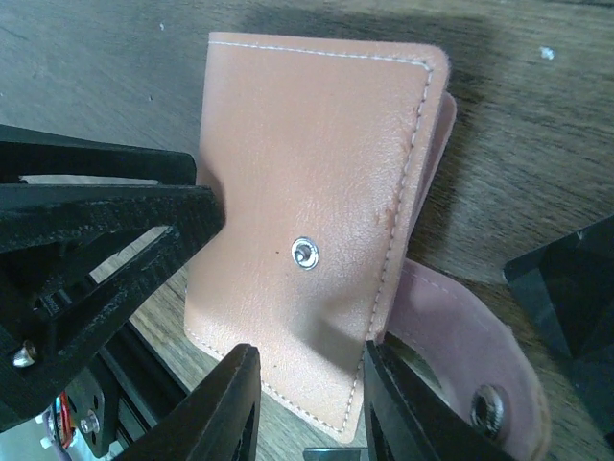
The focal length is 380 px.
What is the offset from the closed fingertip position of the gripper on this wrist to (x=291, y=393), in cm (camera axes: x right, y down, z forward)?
(-0.6, 1.6, 2.0)

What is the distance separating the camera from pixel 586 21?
0.068 m

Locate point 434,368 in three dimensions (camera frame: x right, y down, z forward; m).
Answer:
(0.032, 0.034, 0.091)

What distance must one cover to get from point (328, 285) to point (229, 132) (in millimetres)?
53

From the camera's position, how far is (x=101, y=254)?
0.144 metres

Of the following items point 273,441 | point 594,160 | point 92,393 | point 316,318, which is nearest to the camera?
point 594,160

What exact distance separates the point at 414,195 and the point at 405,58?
27 millimetres

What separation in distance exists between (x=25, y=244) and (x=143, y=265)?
0.102 ft

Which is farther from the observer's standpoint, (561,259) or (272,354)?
(272,354)

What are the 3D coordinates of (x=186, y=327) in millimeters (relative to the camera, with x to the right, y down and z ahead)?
(-45, 37, 143)

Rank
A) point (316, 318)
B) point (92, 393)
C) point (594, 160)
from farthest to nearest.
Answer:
point (92, 393) → point (316, 318) → point (594, 160)

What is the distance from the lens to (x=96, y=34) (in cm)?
18.1

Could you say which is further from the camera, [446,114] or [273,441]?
[273,441]

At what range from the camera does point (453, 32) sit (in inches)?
3.22

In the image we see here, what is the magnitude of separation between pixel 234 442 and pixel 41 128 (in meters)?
0.261

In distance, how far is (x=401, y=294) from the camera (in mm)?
93

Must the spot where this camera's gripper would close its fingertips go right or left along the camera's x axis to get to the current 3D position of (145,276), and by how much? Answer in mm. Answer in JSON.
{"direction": "left", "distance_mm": 49}

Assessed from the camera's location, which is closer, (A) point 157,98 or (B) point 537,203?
(B) point 537,203

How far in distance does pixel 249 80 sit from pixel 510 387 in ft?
0.312

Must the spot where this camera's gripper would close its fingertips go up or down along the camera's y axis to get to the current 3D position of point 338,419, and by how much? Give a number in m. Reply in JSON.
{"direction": "down", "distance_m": 0.019}

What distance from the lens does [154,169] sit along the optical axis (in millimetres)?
135

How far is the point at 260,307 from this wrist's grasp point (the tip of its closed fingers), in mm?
28

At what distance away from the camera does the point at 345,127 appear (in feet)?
0.278

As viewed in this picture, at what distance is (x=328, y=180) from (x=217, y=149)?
0.139 feet

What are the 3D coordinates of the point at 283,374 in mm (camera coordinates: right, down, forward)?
(-7, 44, 115)

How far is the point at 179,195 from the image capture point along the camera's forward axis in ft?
0.354

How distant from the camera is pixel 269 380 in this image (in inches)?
4.74
